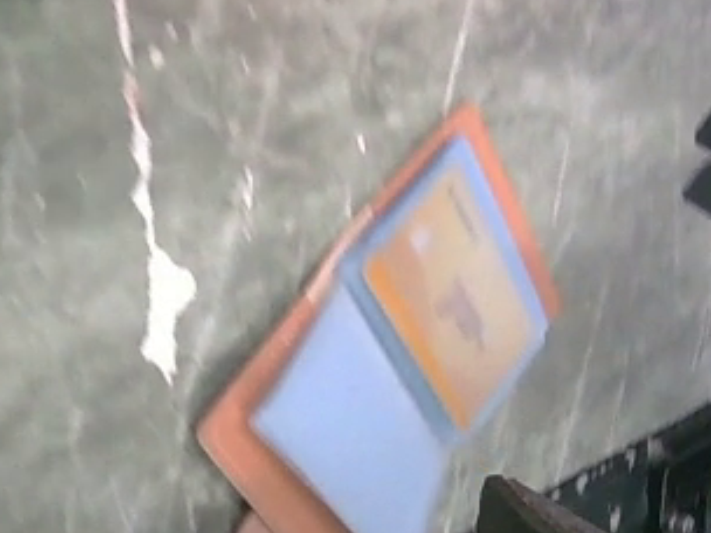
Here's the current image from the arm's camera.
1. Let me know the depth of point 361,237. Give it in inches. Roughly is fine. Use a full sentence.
In camera coordinates, point 361,237 has a depth of 12 in.
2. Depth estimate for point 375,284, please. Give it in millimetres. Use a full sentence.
Along the camera's viewing axis, point 375,284 is 308 mm out.
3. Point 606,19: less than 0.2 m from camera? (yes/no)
no
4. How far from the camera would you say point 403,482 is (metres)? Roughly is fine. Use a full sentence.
From where the picture was taken, point 403,482 is about 0.33 m away.
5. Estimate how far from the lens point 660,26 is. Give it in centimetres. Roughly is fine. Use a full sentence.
Measured from the camera, point 660,26 is 43 cm away.
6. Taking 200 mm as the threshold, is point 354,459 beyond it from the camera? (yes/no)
yes
